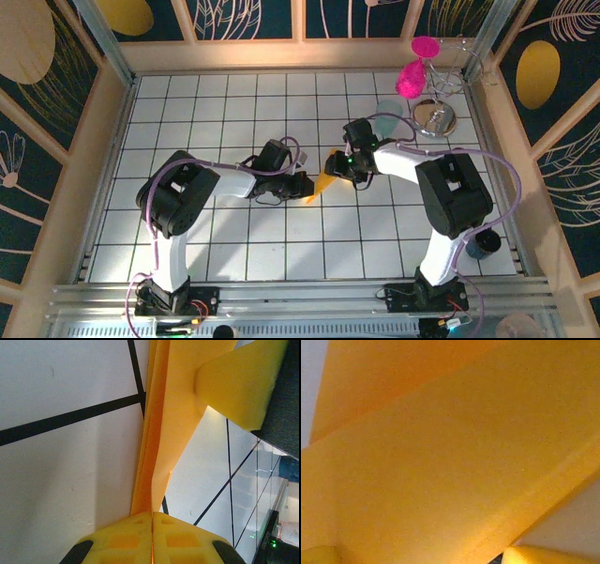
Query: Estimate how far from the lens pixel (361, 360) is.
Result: Roughly 0.093 m
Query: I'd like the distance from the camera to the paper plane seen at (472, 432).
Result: Roughly 0.083 m
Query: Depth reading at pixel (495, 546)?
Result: Roughly 0.091 m
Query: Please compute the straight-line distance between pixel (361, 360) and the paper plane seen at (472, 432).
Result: Roughly 0.035 m
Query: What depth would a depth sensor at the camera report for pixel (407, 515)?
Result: Roughly 0.091 m
